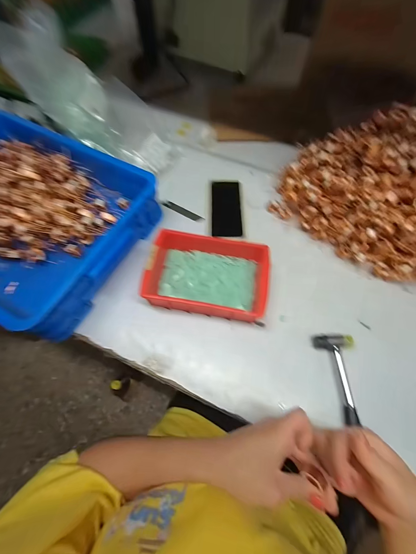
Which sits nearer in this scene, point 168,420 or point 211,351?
point 211,351

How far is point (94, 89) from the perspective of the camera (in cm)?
47.8

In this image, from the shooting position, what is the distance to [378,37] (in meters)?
0.549

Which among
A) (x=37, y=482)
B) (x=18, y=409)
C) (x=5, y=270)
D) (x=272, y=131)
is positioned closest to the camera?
(x=37, y=482)

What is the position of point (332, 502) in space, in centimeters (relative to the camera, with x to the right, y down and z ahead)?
(12.3, 22.3, 22.7)

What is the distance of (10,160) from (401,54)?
2.962 feet

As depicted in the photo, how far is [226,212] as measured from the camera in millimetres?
595

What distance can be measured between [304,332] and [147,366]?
0.269 metres

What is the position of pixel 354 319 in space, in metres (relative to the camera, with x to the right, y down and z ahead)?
(0.265, 0.077, 0.417)

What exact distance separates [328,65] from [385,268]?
23.19 inches

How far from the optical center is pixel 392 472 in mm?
211

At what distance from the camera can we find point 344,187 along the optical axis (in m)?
0.399

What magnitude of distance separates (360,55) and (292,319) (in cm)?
70.3

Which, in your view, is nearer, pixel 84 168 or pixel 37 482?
pixel 37 482

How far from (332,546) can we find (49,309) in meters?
0.586

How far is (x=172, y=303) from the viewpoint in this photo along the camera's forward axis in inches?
15.07

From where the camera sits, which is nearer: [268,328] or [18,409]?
[268,328]

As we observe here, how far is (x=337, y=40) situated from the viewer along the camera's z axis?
1.910 feet

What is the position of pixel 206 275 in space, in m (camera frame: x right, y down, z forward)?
(-0.002, -0.003, 0.428)

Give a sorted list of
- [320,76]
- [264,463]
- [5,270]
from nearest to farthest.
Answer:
[264,463] < [5,270] < [320,76]

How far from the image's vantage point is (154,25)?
0.655 meters

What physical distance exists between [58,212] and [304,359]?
0.517 metres

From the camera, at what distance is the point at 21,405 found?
0.956m
